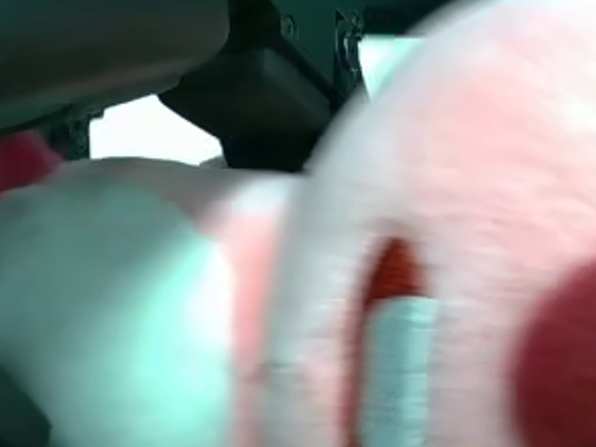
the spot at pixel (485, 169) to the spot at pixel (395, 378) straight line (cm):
2.0
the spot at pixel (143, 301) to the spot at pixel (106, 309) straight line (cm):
0.4
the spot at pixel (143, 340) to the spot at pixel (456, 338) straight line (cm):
3.4
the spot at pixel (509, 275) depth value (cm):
6.7
